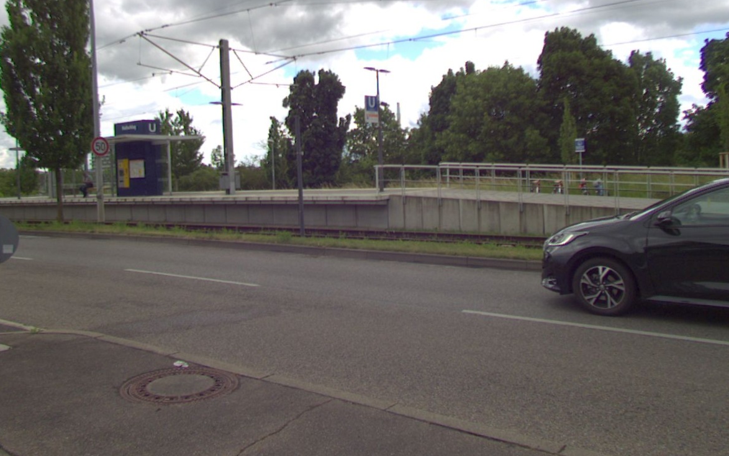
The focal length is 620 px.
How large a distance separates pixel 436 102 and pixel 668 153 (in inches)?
637

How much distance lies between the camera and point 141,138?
2682cm

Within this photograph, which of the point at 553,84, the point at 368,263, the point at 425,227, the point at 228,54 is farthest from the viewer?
the point at 553,84

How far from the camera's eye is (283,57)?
28129 mm

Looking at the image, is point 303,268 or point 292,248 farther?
point 292,248

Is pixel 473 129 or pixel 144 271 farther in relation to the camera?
pixel 473 129

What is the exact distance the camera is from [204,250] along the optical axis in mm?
13385

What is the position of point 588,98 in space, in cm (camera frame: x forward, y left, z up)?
(3833, -1357, 768)

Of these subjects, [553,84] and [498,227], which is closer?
[498,227]

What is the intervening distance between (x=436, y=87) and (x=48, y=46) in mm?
31776

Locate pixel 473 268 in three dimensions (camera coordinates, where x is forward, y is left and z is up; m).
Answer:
(10.28, -1.74, -0.63)

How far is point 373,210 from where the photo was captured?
1967 cm

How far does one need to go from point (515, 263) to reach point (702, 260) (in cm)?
377

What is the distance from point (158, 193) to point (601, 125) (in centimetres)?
2612

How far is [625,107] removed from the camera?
3870 cm

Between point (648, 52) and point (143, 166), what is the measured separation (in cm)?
3483

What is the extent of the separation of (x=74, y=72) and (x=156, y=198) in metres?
7.14

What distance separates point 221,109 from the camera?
25425mm

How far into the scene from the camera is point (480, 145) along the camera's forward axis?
39.5m

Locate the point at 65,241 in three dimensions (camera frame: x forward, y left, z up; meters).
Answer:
(16.21, 8.06, -0.37)

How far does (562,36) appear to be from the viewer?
140 feet

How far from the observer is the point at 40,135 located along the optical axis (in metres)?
19.1

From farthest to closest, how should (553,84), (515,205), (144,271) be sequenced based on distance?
(553,84)
(515,205)
(144,271)
